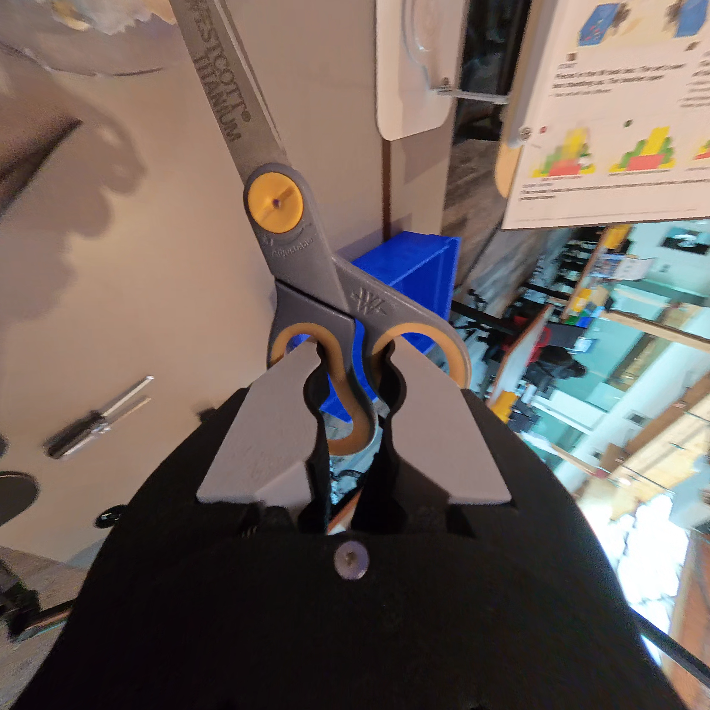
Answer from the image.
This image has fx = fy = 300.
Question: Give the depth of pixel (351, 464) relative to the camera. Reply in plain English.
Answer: I'd say 289.0 cm.

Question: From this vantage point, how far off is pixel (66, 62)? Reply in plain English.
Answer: I'd say 19.1 cm.

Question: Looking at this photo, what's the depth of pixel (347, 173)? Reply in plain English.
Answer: Pixel (347, 173) sits about 38.5 cm away.

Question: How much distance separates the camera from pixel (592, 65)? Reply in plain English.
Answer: It's roughly 28.2 cm from the lens.

